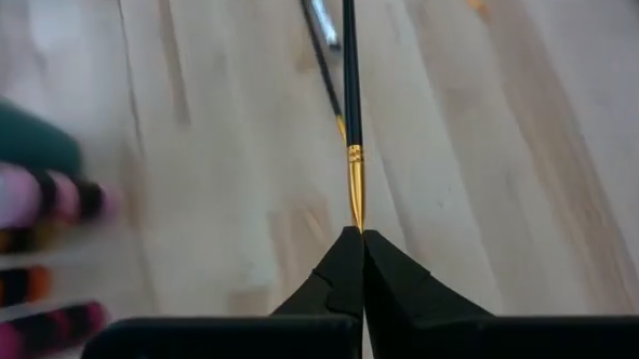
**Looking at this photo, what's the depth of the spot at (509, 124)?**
8.7 inches.

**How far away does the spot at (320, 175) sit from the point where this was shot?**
9.5 inches.

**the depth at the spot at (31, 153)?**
9.5 inches.

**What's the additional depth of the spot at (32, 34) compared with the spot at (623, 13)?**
3.7 inches.

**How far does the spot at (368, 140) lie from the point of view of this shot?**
9.4 inches.

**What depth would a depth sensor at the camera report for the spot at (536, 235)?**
8.3 inches.

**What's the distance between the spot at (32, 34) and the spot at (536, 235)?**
16.9 inches.

